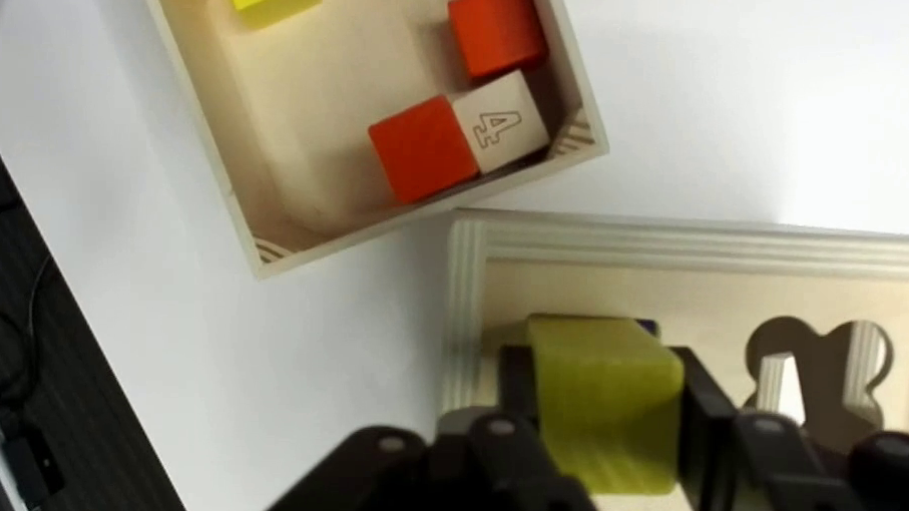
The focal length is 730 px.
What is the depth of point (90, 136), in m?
0.312
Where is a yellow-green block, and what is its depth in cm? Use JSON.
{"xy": [608, 375], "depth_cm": 15.7}
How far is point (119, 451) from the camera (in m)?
1.143
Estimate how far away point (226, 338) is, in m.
0.328
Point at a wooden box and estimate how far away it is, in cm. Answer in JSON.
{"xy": [293, 81], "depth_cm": 30.4}
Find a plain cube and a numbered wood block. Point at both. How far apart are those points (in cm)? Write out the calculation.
Plain cube: pixel (417, 136), depth ≈ 24.8 cm
Numbered wood block: pixel (497, 114), depth ≈ 27.3 cm
Gap across the image ≈ 3.2 cm
Depth gap = 27.3 - 24.8 = 2.5 cm
Total distance = sqrt(gap across the image^2 + depth gap^2) = sqrt(3.2^2 + 2.5^2) = 4.1 cm
